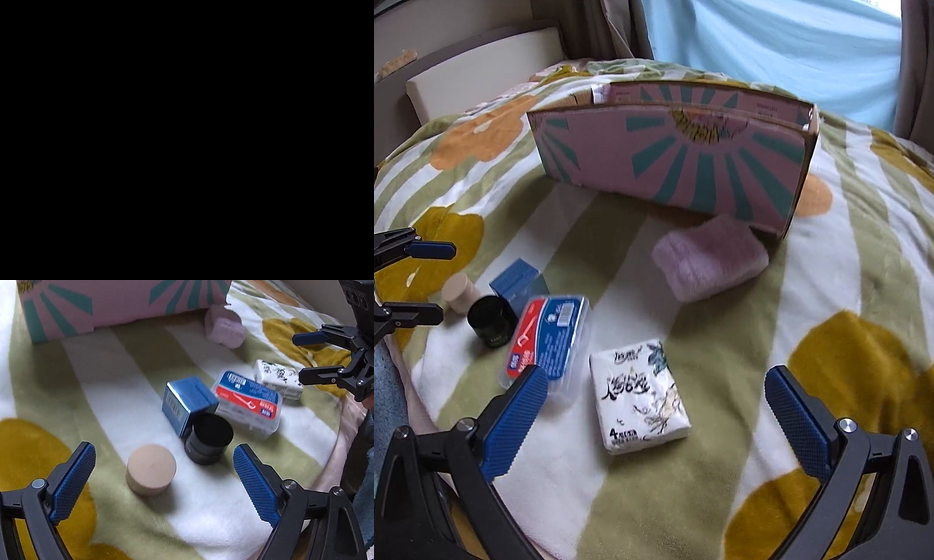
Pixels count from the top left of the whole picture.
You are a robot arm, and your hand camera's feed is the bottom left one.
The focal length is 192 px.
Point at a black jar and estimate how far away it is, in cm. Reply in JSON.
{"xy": [210, 441], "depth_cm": 13.8}
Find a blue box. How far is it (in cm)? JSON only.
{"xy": [188, 404], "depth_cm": 15.3}
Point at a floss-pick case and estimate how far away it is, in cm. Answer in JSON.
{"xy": [250, 402], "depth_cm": 17.2}
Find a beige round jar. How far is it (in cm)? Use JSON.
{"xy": [151, 469], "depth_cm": 11.6}
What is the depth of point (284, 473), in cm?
14.3
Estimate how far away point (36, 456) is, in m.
0.121
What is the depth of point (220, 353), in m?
0.255
